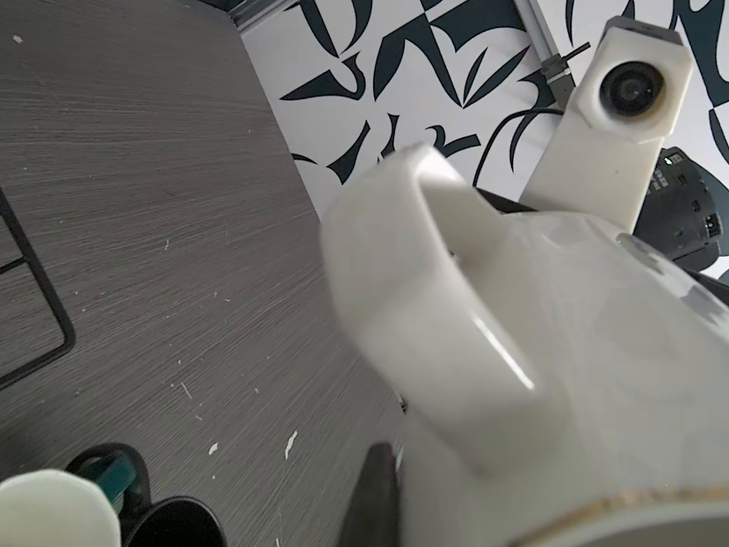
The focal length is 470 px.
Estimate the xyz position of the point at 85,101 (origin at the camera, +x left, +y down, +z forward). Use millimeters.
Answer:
(277, -164, 477)

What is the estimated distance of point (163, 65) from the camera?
60.1cm

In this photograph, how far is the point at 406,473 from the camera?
0.274 feet

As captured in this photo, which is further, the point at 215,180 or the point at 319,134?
the point at 319,134

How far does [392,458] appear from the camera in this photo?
0.094 metres

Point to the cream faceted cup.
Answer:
[594,385]

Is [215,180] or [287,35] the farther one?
[287,35]

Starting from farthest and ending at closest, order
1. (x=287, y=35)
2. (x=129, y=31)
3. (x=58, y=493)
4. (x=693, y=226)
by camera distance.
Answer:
(x=287, y=35)
(x=129, y=31)
(x=58, y=493)
(x=693, y=226)

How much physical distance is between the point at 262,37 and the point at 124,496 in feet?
2.467

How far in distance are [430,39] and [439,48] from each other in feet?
0.068

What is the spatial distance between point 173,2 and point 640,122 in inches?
27.80

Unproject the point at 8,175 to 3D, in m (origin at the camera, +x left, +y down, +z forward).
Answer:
(0.280, -0.076, 0.392)

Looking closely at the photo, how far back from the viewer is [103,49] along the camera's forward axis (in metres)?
0.518

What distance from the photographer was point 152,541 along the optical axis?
34.0cm

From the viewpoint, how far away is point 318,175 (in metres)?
0.871

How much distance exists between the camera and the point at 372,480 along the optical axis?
0.086 metres

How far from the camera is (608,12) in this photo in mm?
669

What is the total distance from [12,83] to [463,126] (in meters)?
0.604
